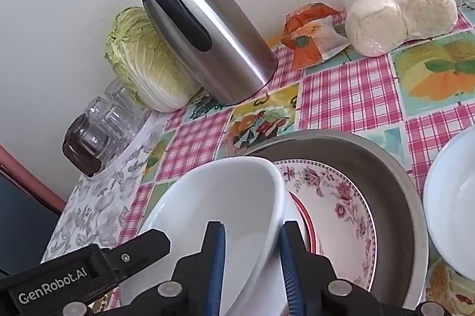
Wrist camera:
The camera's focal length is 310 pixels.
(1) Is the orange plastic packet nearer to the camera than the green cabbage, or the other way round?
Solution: orange plastic packet
